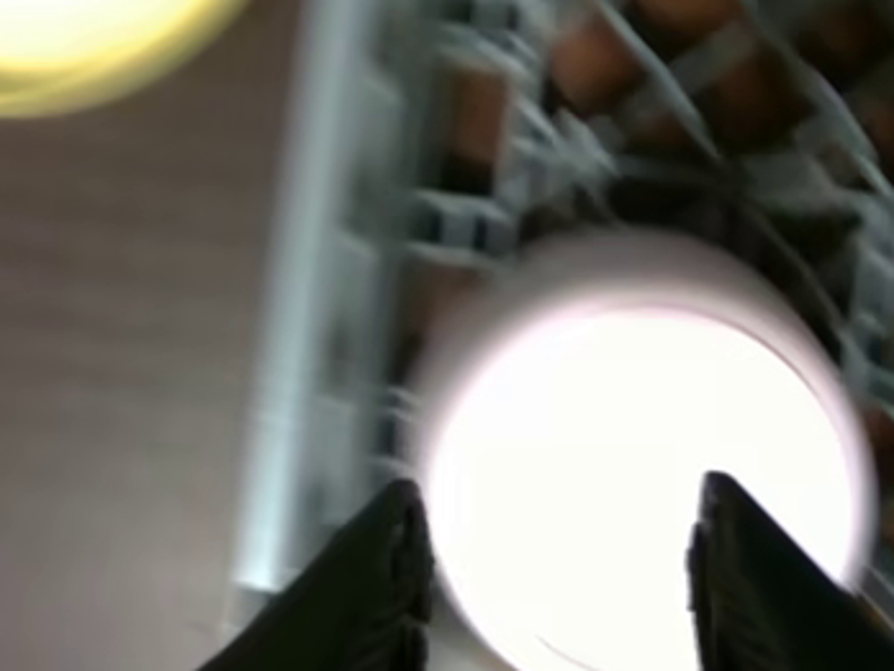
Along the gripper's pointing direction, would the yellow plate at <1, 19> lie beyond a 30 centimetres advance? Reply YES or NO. NO
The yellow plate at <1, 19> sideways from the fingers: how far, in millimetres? left by 175 millimetres
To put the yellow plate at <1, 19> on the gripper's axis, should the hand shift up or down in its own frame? up
